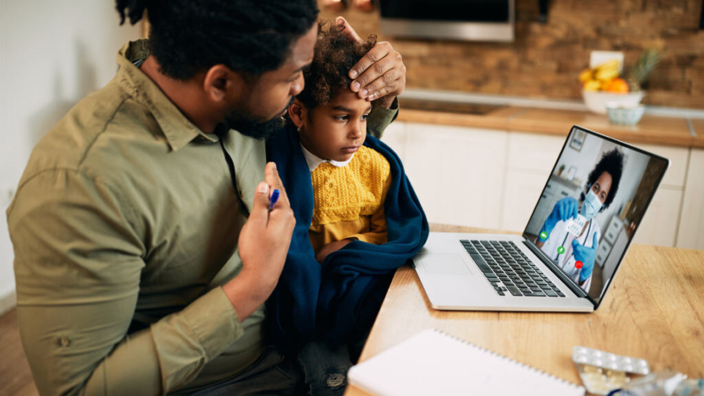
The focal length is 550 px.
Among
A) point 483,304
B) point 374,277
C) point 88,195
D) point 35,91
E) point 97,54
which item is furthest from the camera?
point 97,54

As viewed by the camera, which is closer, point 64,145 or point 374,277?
point 64,145

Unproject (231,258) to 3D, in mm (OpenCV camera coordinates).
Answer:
(-223, 112, 1025)

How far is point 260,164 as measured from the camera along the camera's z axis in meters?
1.19

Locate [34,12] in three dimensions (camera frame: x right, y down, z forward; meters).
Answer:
(-1.42, -0.83, 2.48)

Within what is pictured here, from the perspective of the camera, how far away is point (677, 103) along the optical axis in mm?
3041

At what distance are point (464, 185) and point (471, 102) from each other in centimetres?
71

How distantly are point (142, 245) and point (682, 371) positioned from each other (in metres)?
0.84

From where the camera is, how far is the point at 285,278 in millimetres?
1132

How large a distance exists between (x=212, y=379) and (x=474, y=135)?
6.92ft

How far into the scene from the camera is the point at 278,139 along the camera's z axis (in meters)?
1.31

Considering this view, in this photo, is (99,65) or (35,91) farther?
(99,65)

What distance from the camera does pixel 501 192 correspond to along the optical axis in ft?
9.41

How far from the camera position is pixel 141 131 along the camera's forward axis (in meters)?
0.90

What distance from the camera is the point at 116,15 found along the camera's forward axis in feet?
10.2

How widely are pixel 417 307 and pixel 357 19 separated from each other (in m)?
2.82

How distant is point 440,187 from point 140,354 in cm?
230

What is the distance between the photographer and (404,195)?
1.36 m

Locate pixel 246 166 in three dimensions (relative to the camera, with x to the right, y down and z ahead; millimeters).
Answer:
(-209, -63, 1104)

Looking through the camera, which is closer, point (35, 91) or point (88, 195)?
point (88, 195)

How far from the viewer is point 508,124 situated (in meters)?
2.74

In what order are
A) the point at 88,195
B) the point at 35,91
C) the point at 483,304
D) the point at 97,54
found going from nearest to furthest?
the point at 88,195, the point at 483,304, the point at 35,91, the point at 97,54

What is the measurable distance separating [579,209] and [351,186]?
526 millimetres
